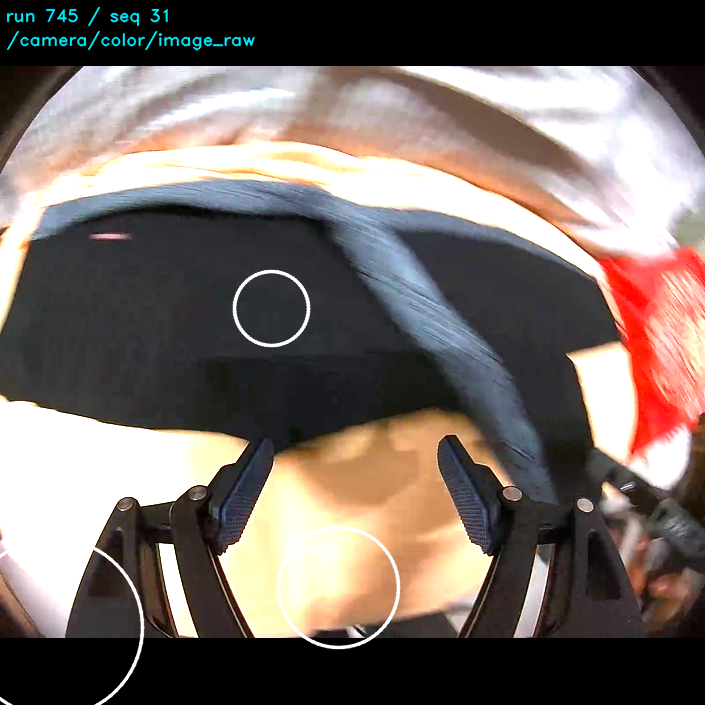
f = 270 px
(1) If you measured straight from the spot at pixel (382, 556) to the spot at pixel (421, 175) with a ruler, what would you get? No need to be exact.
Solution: 31 centimetres
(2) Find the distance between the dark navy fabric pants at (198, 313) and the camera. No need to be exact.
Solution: 13 centimetres
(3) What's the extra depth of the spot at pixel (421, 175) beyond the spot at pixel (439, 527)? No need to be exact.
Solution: 6 centimetres
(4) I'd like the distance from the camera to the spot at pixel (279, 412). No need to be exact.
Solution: 14 centimetres
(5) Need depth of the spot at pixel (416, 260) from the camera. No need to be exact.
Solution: 17 centimetres
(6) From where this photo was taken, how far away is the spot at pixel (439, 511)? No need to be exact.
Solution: 15 centimetres
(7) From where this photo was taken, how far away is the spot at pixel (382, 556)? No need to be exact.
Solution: 14 centimetres
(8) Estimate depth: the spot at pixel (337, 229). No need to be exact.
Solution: 17 centimetres
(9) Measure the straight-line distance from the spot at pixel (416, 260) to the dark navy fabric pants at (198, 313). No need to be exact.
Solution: 14 centimetres
